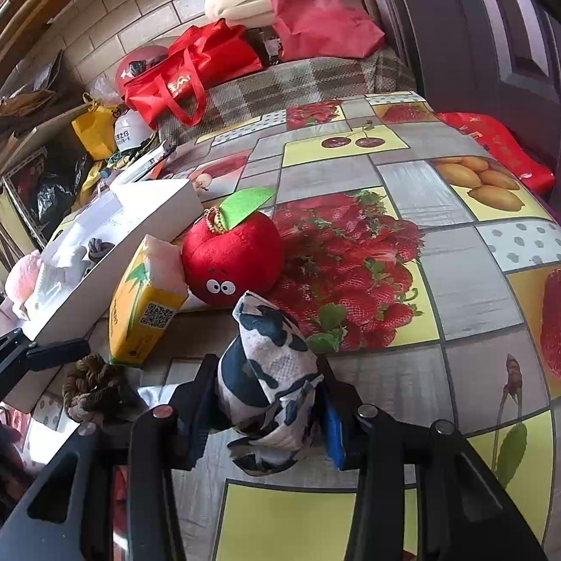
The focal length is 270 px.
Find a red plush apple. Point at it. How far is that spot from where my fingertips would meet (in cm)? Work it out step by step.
Where the fingertips would meet: pixel (267, 366), depth ≈ 12.9 cm
Red plush apple: pixel (232, 252), depth ≈ 14.1 cm
Forward = object depth - fingertip depth = 14.1 - 12.9 = 1.2 cm
Right of the fingertips ≈ -1.8 cm
Down from the fingertips ≈ -5.8 cm
Distance = sqrt(forward^2 + right^2 + down^2) = sqrt(1.2^2 + (-1.8)^2 + (-5.8)^2) = 6.2 cm
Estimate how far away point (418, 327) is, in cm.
11.9
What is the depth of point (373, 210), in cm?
18.8
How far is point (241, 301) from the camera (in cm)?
10.2
